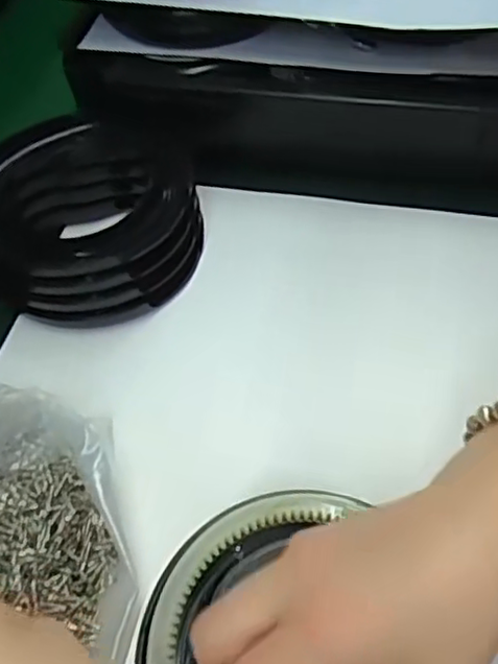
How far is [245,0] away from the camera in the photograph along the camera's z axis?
1.370ft

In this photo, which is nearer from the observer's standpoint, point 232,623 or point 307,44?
point 232,623

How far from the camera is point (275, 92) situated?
16.06 inches

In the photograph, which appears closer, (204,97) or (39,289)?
(39,289)

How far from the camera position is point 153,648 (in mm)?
273

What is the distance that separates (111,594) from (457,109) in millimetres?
324

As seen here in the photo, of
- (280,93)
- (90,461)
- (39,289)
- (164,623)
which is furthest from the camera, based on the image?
(280,93)

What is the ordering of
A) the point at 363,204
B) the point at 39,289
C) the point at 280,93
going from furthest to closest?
the point at 363,204 > the point at 280,93 > the point at 39,289

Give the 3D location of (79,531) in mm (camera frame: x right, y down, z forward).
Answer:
(-75, 89, 305)

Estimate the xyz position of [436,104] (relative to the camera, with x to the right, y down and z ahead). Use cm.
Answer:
(11.4, -13.8, 39.5)

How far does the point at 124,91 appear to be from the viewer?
1.369ft

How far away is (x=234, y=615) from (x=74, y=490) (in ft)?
0.376

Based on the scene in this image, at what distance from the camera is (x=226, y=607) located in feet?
0.763

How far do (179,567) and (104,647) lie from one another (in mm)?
41

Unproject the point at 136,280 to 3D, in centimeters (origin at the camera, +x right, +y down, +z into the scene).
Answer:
(-6.3, -2.9, 37.2)

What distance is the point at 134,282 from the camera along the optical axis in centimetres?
37.2

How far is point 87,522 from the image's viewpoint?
1.007ft

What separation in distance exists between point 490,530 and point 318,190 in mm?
282

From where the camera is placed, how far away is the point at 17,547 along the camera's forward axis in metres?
0.303

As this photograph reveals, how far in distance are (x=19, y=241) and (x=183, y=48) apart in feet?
0.569

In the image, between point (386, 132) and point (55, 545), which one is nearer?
point (55, 545)

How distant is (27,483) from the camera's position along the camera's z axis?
31.8 centimetres

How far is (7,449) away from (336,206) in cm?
26.0
